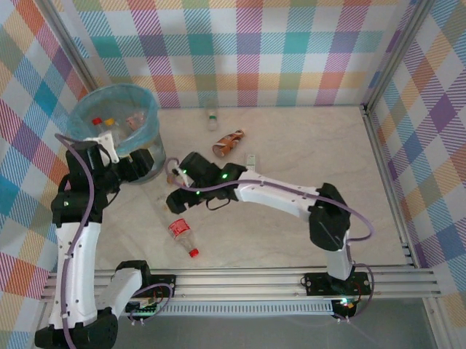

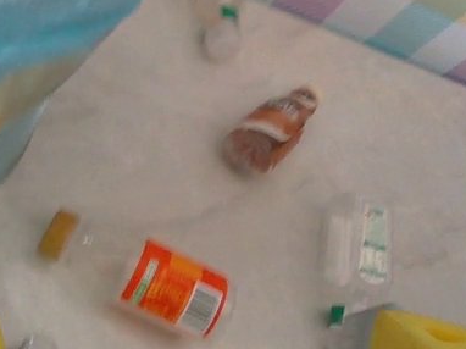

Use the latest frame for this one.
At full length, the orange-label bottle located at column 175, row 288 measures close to 77 mm.
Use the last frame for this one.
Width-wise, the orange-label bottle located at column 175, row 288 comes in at 54 mm.
